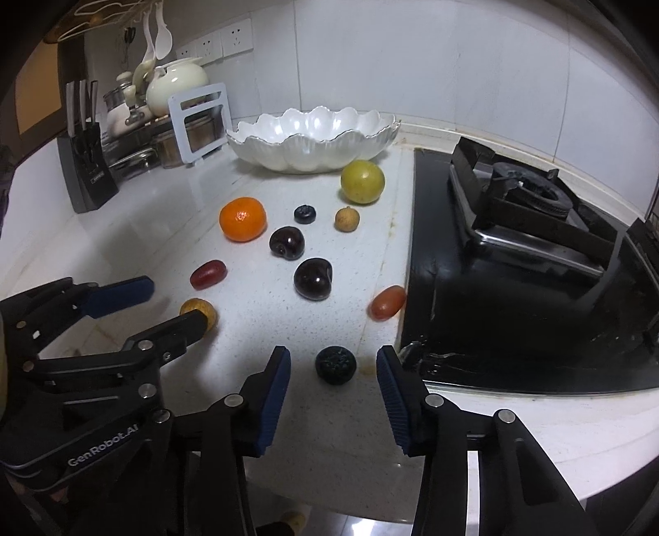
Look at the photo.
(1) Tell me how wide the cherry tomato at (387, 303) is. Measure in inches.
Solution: 0.7 inches
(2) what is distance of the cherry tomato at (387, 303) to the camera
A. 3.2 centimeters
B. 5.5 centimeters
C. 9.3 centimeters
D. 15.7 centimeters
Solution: D.
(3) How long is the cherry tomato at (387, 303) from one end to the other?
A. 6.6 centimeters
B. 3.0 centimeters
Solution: B.
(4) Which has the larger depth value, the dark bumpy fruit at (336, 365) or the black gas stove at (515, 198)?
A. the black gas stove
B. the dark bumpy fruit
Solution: A.
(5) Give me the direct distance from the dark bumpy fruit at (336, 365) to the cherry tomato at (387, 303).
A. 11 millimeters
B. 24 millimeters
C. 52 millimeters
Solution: C.
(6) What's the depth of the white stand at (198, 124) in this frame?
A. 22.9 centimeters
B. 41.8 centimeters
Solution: B.
